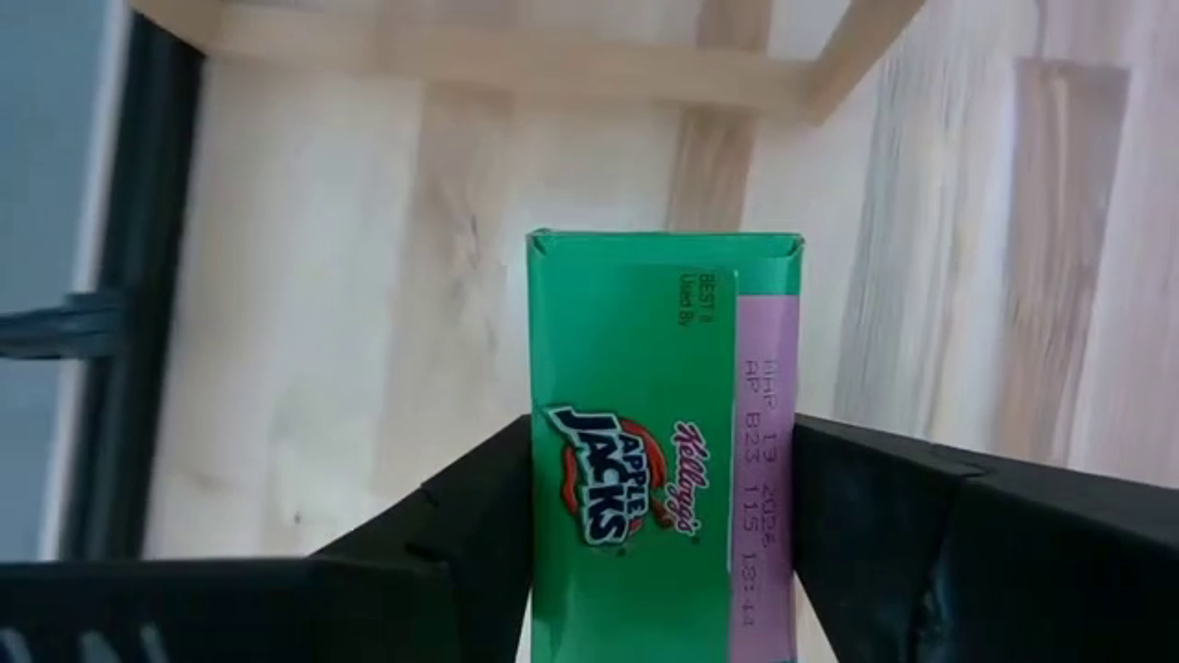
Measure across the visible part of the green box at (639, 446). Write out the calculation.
Actual size ≈ 3.8 cm
Edge pixels: (533, 446), (789, 446)
Apparent size = 789 - 533 = 256 px
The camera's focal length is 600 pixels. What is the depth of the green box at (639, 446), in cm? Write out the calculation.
Distance from the camera = focal length × actual size / apparent size = 600 × 3.8 / 256 = 8.9 cm
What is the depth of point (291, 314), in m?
0.258
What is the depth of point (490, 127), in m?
0.250
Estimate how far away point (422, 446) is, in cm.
25.2
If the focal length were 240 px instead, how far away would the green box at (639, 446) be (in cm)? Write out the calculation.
Distance from the camera = focal length × actual size / apparent size = 240 × 3.8 / 256 = 3.6 cm
